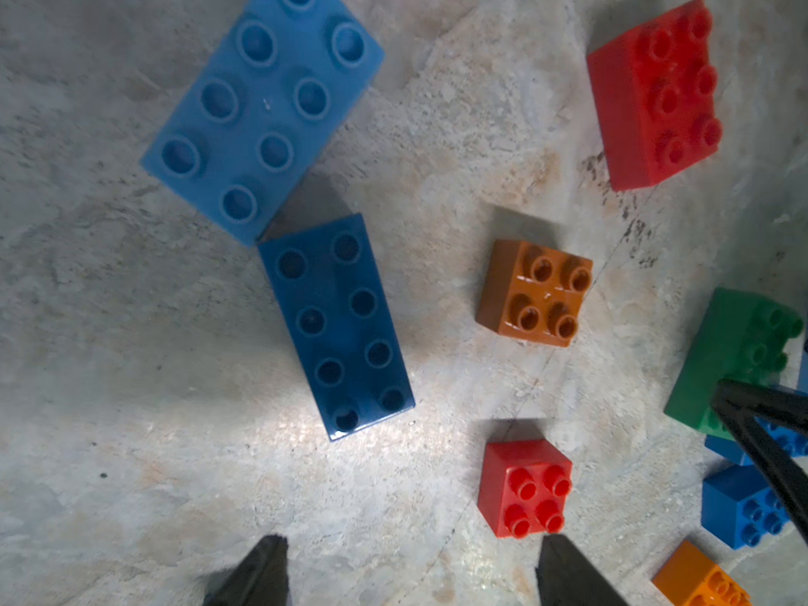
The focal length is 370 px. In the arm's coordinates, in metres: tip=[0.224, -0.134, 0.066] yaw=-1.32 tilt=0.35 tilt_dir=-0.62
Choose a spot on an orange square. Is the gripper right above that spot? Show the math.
Orange square: pixel (539, 279)
Where the gripper would land: (371, 431)
Gap right in the image ≈ 0.057 m
Gap up in the image ≈ 0.058 m
Image right, in the arm's axes = (cos(yaw), sin(yaw)) = (cos(-1.32), sin(-1.32)) = (0.248, -0.969)
Image up, in the arm's axes = (-sin(yaw), cos(yaw)) = (0.969, 0.248)
Move = gap right × image right + gap up × image up = 0.057 × (0.248, -0.969) + 0.058 × (0.969, 0.248) = (0.070, -0.041) m
Target = tip + move = (0.224, -0.134) + (0.070, -0.041) = (0.294, -0.175) m
Distance to move = √(0.070² + (-0.041)²) = 0.081 m
Lined up (within 0.02 m)? 0.081 ≥ 0.02, so no
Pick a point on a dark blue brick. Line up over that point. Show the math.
Dark blue brick: pixel (321, 268)
Where the gripper would land: (371, 431)
Gap right in the image ≈ -0.017 m
Gap up in the image ≈ 0.063 m
Image right, in the arm's axes = (cos(yaw), sin(yaw)) = (cos(-1.32), sin(-1.32)) = (0.248, -0.969)
Image up, in the arm's axes = (-sin(yaw), cos(yaw)) = (0.969, 0.248)
Move = gap right × image right + gap up × image up = -0.017 × (0.248, -0.969) + 0.063 × (0.969, 0.248) = (0.057, 0.032) m
Target = tip + move = (0.224, -0.134) + (0.057, 0.032) = (0.281, -0.102) m
Distance to move = √(0.057² + 0.032²) = 0.065 m
Lined up before the move (within 0.02 m)? 0.065 ≥ 0.02, so no
